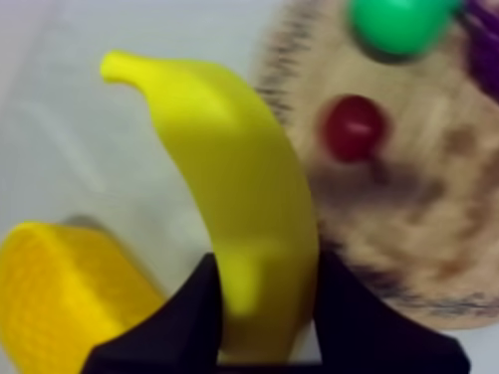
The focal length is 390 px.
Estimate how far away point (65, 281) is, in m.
0.283
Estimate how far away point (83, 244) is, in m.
0.320
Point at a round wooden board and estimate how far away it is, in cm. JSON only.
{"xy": [461, 233], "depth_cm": 29.3}
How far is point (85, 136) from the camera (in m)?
0.417
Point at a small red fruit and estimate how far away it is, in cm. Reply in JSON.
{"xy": [357, 121], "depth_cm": 27.1}
